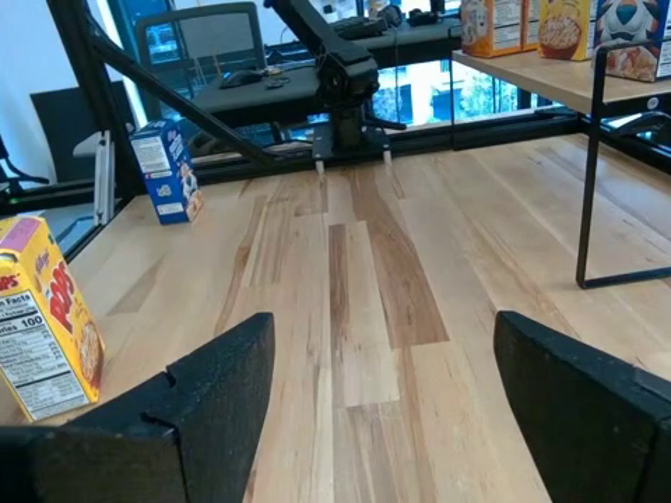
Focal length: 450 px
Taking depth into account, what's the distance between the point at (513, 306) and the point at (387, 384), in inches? 5.0 inches
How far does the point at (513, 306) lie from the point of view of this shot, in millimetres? 355 millimetres
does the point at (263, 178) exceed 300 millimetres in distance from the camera Yep
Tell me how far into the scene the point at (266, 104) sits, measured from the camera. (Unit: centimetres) 105.7 centimetres
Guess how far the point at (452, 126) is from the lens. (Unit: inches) 29.4 inches
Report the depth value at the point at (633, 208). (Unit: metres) 0.465 metres
